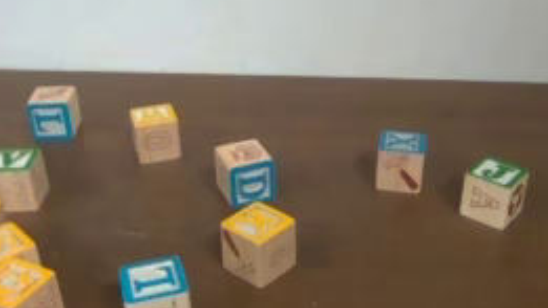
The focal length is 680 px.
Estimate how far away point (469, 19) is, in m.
0.600
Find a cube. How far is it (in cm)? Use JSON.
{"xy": [257, 229], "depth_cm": 36.9}
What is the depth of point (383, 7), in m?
0.598
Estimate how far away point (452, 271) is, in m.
0.389
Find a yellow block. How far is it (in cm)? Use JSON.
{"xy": [17, 277], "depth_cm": 33.4}
